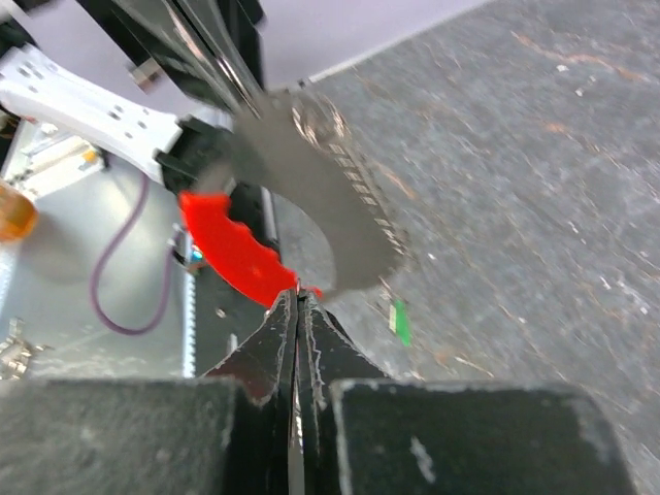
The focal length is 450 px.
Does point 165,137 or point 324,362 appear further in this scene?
point 165,137

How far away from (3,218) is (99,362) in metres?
0.36

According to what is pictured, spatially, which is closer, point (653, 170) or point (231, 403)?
point (231, 403)

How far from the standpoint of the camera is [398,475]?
0.03 meters

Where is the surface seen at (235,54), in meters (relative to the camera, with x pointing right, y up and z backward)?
(-0.039, 0.080, -0.182)

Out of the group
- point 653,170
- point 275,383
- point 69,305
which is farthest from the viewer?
point 69,305

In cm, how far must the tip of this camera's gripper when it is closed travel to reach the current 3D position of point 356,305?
31.6

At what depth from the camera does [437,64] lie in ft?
2.02

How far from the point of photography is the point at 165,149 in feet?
1.48

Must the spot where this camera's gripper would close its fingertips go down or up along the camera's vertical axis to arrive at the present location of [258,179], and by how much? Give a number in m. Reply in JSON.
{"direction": "up", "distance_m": 0.046}

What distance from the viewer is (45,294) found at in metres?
0.63

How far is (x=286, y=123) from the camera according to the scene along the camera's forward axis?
183mm

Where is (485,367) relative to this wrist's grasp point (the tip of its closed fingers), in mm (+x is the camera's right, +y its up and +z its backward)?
(142, -85, -238)

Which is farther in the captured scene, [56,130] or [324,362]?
[56,130]

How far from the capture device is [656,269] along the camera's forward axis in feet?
1.26

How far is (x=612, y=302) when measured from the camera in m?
0.38

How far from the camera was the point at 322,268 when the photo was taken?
0.50 meters

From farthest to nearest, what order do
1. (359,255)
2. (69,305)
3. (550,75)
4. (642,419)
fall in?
(69,305) > (550,75) > (642,419) > (359,255)

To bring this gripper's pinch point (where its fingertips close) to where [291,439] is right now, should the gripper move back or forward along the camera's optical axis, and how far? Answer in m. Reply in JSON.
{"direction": "back", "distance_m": 0.093}

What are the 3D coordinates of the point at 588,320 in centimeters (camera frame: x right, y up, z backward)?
(21.3, -6.0, -38.1)

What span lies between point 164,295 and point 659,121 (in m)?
0.57

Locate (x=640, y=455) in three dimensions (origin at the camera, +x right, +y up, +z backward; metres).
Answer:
(0.217, -0.146, -0.323)

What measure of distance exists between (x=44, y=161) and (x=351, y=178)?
2.912ft

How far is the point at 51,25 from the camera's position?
24.52 inches

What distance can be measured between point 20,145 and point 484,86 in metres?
0.94

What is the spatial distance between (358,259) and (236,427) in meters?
0.18

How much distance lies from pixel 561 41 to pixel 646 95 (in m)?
0.13
